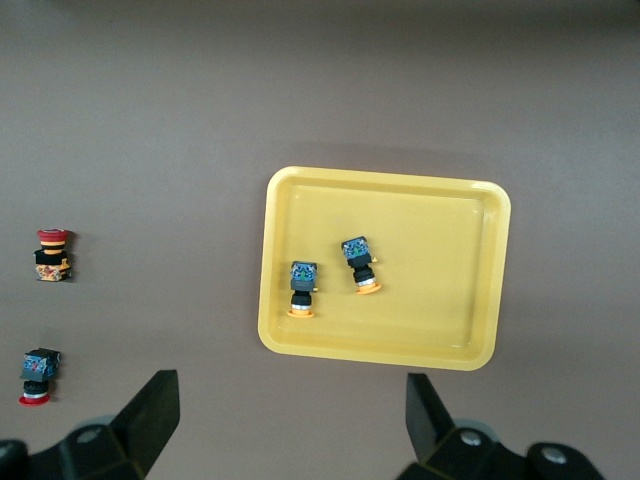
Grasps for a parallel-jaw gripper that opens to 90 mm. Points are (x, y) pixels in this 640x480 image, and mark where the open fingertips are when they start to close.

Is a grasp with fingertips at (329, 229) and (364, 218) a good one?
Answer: No

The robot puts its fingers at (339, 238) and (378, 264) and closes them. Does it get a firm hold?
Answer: Yes

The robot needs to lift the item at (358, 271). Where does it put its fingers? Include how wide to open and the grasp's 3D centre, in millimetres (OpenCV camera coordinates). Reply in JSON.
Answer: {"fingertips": [[343, 269], [378, 257]], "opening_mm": 53, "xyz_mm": [55, 32, 557]}

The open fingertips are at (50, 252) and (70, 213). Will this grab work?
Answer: No

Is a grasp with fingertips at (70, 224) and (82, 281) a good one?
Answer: No

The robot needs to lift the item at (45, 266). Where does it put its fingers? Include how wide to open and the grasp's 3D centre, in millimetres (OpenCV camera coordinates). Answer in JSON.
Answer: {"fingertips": [[53, 226], [61, 283]], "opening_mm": 88, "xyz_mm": [-402, 21, 581]}

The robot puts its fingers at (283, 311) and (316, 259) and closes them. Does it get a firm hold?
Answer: Yes

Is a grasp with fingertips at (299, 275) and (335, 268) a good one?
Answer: No

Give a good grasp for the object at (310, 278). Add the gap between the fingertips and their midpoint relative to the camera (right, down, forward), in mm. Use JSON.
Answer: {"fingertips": [[285, 286], [323, 289]], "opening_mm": 55, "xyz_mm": [-27, 67, 564]}

